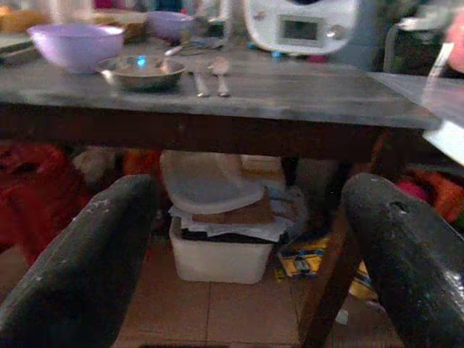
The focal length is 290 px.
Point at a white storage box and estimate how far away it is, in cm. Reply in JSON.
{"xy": [201, 261], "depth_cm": 89.5}
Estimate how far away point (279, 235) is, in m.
0.847
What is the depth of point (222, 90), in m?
0.440
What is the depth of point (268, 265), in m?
1.017
